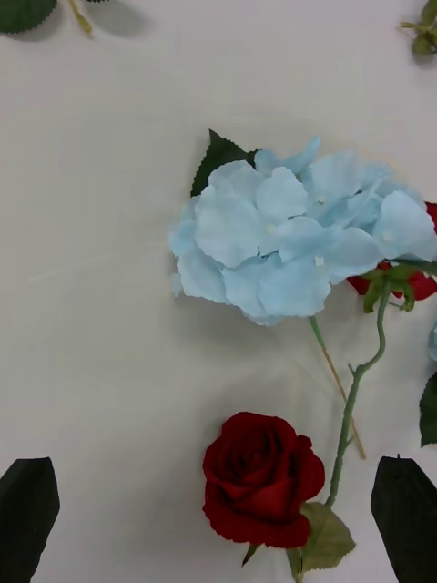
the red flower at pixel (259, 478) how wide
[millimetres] ~74 millimetres
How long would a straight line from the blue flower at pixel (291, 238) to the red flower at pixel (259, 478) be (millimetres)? ~155 millimetres
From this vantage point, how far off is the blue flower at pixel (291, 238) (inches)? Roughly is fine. ~7 inches
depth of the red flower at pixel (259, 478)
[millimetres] ~227 millimetres
